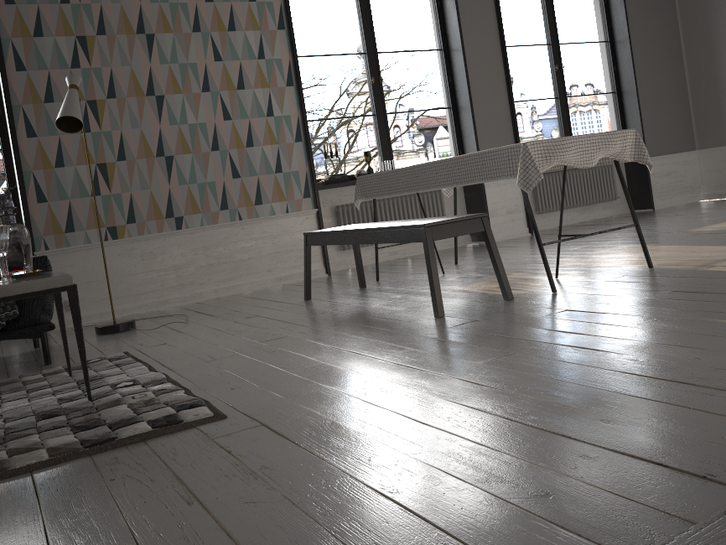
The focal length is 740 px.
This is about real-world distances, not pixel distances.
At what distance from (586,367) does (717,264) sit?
1989 millimetres

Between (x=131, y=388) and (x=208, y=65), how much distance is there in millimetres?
3753

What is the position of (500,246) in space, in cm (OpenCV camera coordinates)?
(125, -23, 674)

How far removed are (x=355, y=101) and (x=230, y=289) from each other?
1429 inches

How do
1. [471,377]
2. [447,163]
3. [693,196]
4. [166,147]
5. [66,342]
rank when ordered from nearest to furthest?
[471,377], [66,342], [447,163], [166,147], [693,196]

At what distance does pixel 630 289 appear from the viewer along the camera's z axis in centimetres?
357

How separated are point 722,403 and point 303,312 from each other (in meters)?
2.95

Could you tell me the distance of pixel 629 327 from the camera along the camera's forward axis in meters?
2.79

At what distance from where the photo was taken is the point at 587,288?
12.4 feet

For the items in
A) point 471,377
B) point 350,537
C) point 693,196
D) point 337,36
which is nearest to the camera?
point 350,537

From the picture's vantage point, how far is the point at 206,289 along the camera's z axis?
6047mm

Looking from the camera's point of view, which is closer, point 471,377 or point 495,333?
point 471,377

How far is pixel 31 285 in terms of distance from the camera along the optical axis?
9.03 feet

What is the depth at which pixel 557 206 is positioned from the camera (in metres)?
7.97

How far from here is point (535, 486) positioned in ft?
5.00

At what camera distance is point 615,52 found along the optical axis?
328 inches

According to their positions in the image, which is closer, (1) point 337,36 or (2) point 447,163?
(2) point 447,163

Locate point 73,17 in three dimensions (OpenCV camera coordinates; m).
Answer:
(-2.20, -1.94, 5.52)

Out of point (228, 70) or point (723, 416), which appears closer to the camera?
point (723, 416)

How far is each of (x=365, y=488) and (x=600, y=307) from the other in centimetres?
193

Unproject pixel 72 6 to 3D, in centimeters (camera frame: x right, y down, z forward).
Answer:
(-221, -202, 552)

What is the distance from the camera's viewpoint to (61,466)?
84.7 inches

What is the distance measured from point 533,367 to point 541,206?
5.74m
